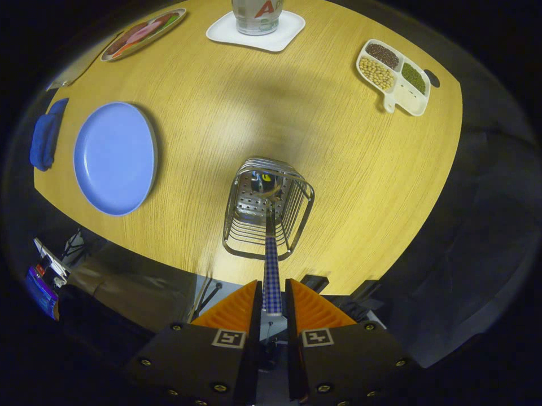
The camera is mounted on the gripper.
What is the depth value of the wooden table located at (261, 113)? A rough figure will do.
9 in, roughly.
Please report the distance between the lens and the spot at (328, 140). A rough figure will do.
Looks like 9 in.
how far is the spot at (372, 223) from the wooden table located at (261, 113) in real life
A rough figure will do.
I'd say 11 in.
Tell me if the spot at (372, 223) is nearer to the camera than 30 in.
yes
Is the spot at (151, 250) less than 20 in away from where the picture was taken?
yes
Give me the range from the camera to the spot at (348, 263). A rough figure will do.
It's about 13 in away.
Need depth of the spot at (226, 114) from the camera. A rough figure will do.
Around 9 in.
